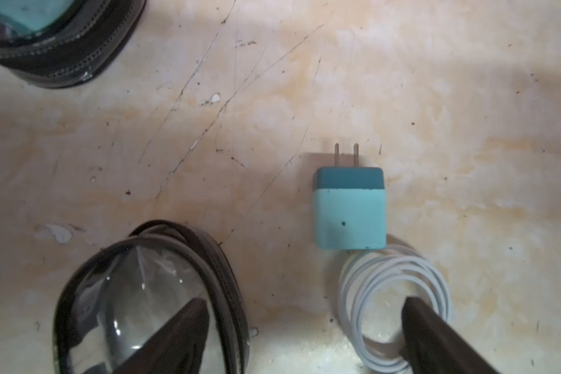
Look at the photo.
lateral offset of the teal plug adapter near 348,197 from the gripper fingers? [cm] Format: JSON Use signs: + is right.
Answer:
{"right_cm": 2.6}
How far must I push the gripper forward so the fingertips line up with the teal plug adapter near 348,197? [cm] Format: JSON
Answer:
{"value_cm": 5.6}
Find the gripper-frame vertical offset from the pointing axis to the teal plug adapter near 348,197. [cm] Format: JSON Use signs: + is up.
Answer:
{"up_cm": 1.5}
